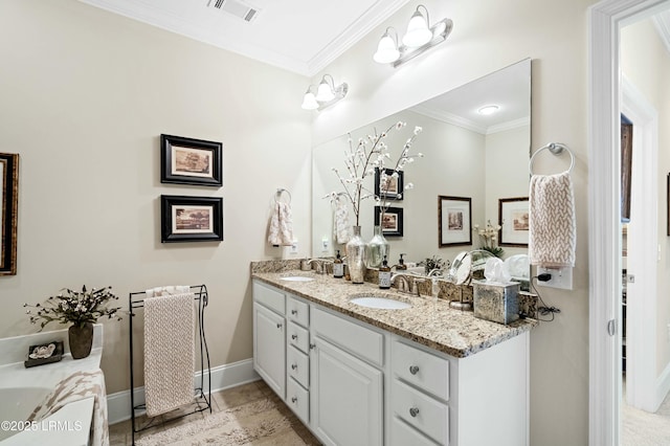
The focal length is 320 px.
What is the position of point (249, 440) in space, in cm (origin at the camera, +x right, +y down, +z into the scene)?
(-53, 134, 198)

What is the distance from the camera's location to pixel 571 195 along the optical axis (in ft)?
4.25

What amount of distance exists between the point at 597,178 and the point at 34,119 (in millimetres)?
3004

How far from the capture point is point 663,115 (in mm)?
2320

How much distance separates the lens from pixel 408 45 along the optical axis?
6.19ft

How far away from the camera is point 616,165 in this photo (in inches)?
50.1

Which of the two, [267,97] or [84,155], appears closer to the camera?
[84,155]

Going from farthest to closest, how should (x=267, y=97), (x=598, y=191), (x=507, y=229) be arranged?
(x=267, y=97)
(x=507, y=229)
(x=598, y=191)

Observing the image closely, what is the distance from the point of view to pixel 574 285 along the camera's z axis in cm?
134

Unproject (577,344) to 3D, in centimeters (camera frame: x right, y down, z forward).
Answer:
(101, 51, 133)

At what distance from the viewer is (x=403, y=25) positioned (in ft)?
7.05

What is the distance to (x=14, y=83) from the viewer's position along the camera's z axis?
1.92 meters

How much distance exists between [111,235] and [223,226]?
75 centimetres

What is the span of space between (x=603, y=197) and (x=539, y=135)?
379 mm

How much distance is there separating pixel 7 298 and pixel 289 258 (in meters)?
1.86

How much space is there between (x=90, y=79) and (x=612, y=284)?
3106 millimetres

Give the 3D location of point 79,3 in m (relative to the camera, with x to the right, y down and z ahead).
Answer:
(-1.68, -1.44, 2.11)

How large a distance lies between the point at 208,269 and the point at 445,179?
1.90 metres

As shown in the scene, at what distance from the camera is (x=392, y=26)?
2.21 m

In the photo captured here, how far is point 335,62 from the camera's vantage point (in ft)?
9.22

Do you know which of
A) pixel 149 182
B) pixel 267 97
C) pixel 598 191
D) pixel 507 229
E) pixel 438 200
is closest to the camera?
pixel 598 191

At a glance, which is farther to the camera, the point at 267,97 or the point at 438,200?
the point at 267,97

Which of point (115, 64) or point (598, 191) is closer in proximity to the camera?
point (598, 191)
